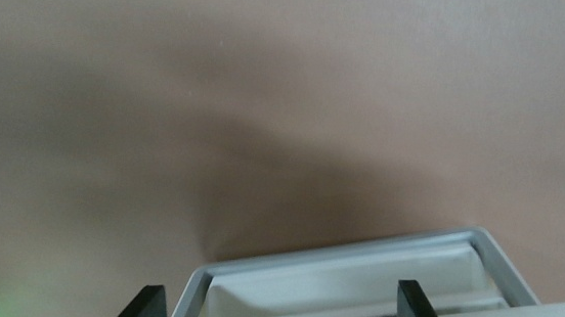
(1) how far is the hand from the grey-framed drawer at [336, 287] at the finger tips
Answer in centimeters. Round it.
Solution: 22 cm.
